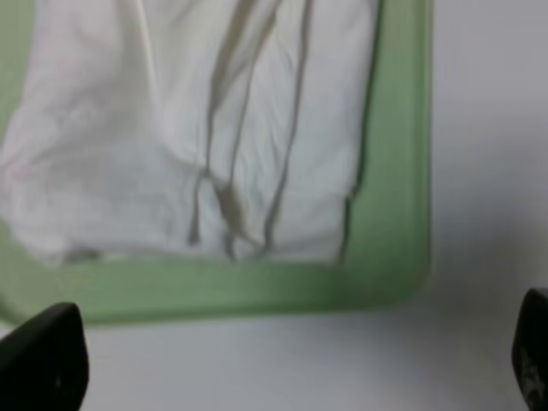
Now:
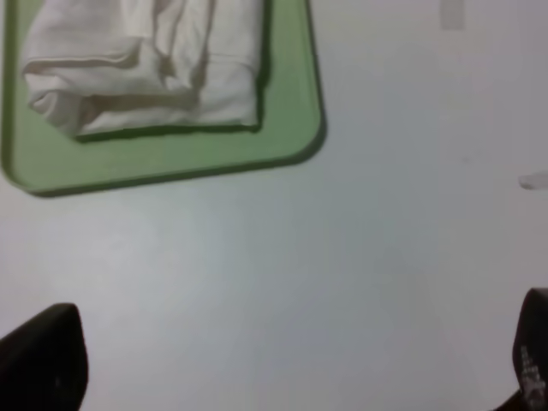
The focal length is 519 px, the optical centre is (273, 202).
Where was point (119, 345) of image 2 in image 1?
out of view
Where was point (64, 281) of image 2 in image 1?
out of view
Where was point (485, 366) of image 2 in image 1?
out of view
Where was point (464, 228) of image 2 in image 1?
out of view
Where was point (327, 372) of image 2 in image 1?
out of view
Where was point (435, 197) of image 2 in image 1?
out of view
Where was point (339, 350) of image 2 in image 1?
out of view
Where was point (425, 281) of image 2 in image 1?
out of view
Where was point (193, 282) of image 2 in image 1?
out of view
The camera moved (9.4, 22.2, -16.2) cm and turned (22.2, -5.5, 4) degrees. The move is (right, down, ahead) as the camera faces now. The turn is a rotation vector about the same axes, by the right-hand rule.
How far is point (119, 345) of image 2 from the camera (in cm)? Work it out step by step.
In image 1: out of view, so can't triangulate
Depth by eye ≈ 38.8 cm
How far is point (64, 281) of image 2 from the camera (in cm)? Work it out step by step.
In image 1: out of view, so can't triangulate
Depth by eye ≈ 40.3 cm
